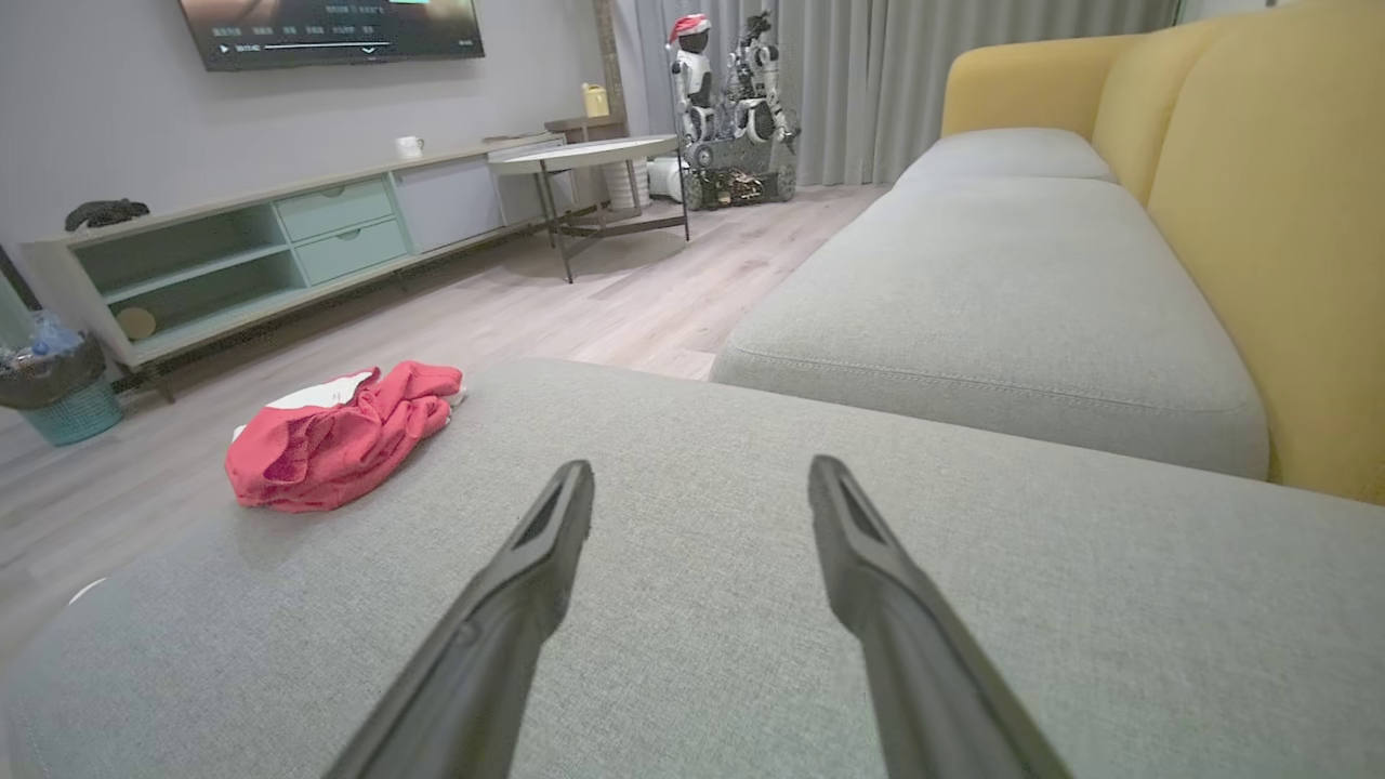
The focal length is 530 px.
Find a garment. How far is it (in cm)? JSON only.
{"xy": [324, 438], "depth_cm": 38.8}
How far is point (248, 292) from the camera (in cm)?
184.2
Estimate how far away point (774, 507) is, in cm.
32.3
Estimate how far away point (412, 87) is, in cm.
236.3
